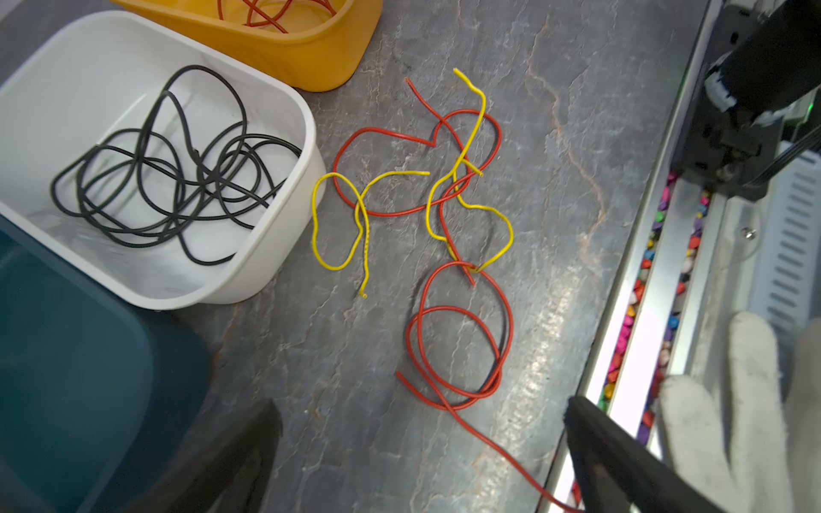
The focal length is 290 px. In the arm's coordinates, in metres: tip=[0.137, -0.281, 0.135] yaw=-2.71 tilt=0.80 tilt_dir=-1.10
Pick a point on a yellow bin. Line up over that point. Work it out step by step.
Yellow bin: at (312, 57)
Where the gripper would land: (420, 386)
Gap right in the picture ≈ -0.084 m
Gap up in the picture ≈ 0.238 m
Picture right, in the arm's axes = (cos(yaw), sin(yaw)) = (cos(-2.71), sin(-2.71)) = (-0.908, -0.418)
Picture up, in the arm's axes = (-sin(yaw), cos(yaw)) = (0.418, -0.908)
Move = gap right × picture right + gap up × picture up = -0.084 × (-0.908, -0.418) + 0.238 × (0.418, -0.908) = (0.176, -0.181) m
New position = tip + move = (0.137, -0.281) + (0.176, -0.181) = (0.313, -0.462) m
Length of the move = √(0.176² + (-0.181)²) = 0.252 m
Lined up before moving (within 0.02 m)? 0.252 ≥ 0.02, so no
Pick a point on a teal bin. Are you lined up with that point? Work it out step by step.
Teal bin: at (104, 369)
Where the gripper would land: (420, 386)
Gap right in the picture ≈ -0.241 m
Gap up in the picture ≈ 0.013 m
Picture right, in the arm's axes = (cos(yaw), sin(yaw)) = (cos(-2.71), sin(-2.71)) = (-0.908, -0.418)
Picture up, in the arm's axes = (-sin(yaw), cos(yaw)) = (0.418, -0.908)
Move = gap right × picture right + gap up × picture up = -0.241 × (-0.908, -0.418) + 0.013 × (0.418, -0.908) = (0.224, 0.089) m
New position = tip + move = (0.137, -0.281) + (0.224, 0.089) = (0.361, -0.192) m
Length of the move = √(0.224² + 0.089²) = 0.241 m
Lined up (within 0.02 m)? 0.241 ≥ 0.02, so no
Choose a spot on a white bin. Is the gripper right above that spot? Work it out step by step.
White bin: at (87, 86)
Where the gripper would land: (420, 386)
Gap right in the picture ≈ -0.287 m
Gap up in the picture ≈ 0.231 m
Picture right, in the arm's axes = (cos(yaw), sin(yaw)) = (cos(-2.71), sin(-2.71)) = (-0.908, -0.418)
Picture up, in the arm's axes = (-sin(yaw), cos(yaw)) = (0.418, -0.908)
Move = gap right × picture right + gap up × picture up = -0.287 × (-0.908, -0.418) + 0.231 × (0.418, -0.908) = (0.357, -0.090) m
New position = tip + move = (0.137, -0.281) + (0.357, -0.090) = (0.494, -0.371) m
Length of the move = √(0.357² + (-0.090)²) = 0.368 m
Lined up (within 0.02 m)? 0.368 ≥ 0.02, so no
